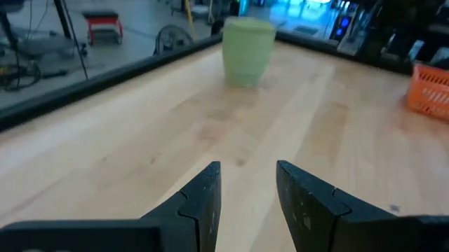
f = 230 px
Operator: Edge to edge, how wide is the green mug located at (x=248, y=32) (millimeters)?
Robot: 79
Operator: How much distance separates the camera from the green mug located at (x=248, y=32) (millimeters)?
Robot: 346
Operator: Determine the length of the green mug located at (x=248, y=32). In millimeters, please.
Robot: 126
